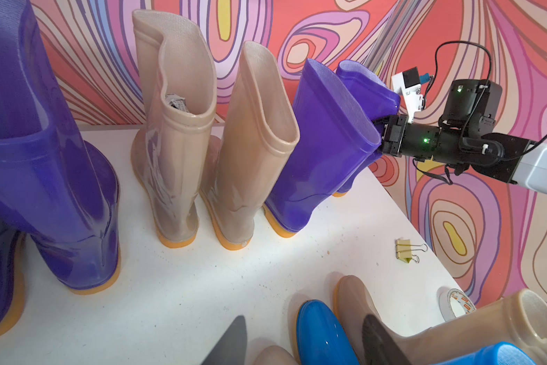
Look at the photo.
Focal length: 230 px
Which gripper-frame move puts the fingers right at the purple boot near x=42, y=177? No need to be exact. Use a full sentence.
Expressed in the hand's own frame, the displacement to the purple boot near x=42, y=177 is 156 mm left, 35 mm up and 67 mm forward.
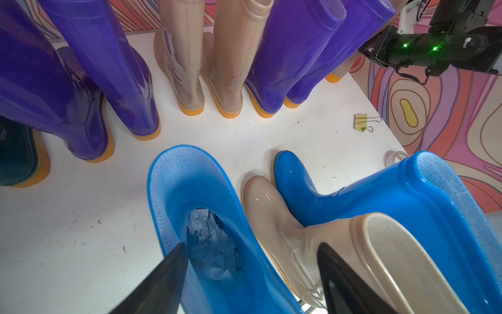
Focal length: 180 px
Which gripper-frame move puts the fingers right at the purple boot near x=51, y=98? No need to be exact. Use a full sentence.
Expressed in the hand's own frame, the displacement to the purple boot near x=51, y=98 is 228 mm left, 51 mm up and 143 mm forward.
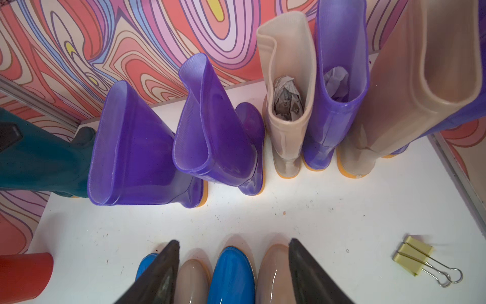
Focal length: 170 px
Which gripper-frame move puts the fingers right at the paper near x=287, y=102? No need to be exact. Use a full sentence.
Expressed in the hand's own frame, the displacement to the paper near x=287, y=102 is 80 mm right, 33 mm up and 205 mm forward.
